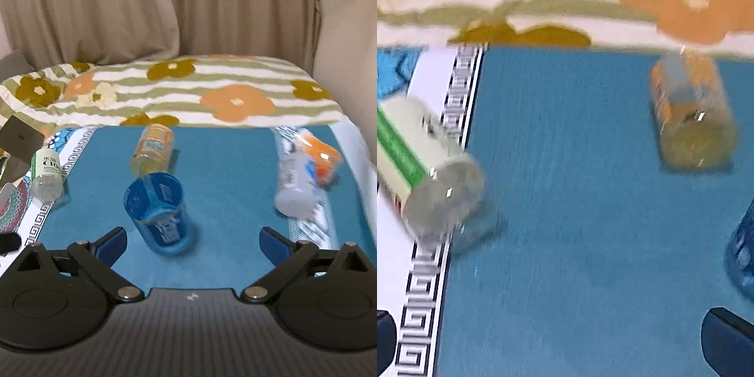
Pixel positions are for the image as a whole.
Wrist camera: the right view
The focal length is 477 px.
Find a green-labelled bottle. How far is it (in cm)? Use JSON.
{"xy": [424, 175], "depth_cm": 27.7}
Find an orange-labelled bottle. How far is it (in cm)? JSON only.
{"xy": [692, 111], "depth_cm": 31.5}
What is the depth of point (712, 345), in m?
0.133
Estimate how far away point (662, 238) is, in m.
0.323
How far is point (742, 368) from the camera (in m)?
0.114
